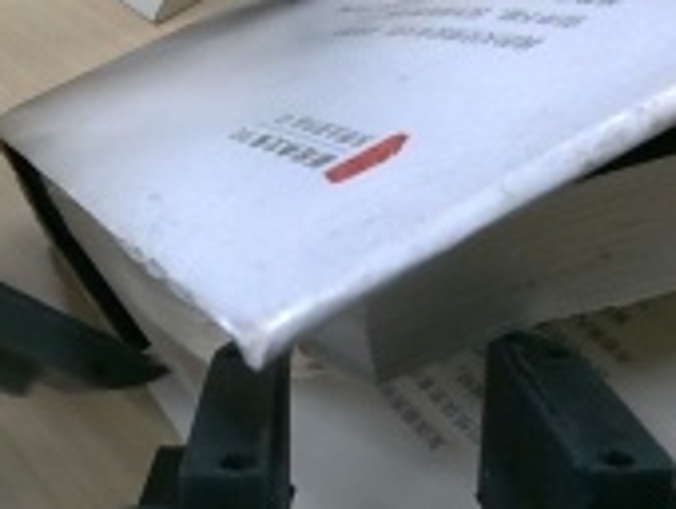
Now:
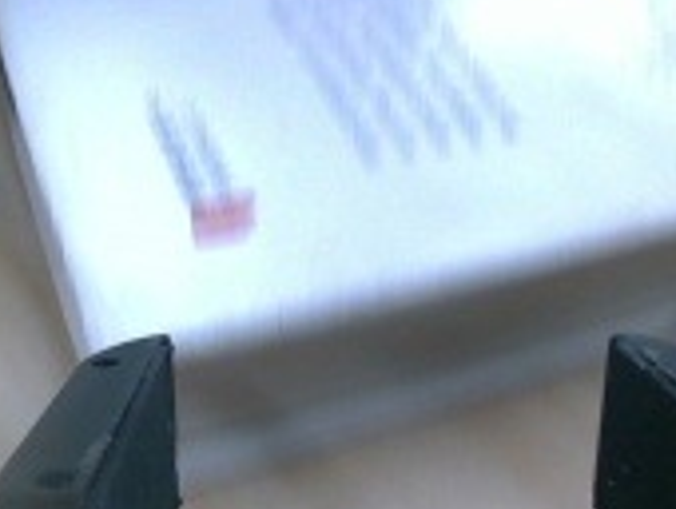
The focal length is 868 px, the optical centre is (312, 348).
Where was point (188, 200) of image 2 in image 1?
moved
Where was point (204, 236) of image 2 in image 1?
moved
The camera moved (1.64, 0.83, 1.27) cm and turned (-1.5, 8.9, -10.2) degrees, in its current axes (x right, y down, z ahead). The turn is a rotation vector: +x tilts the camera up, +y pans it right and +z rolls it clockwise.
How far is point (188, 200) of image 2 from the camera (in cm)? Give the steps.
In image 1: it moved, so can't triangulate
Estimated depth ≈ 13.4 cm
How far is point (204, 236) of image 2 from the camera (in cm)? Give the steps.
In image 1: it moved, so can't triangulate
Estimated depth ≈ 13.1 cm
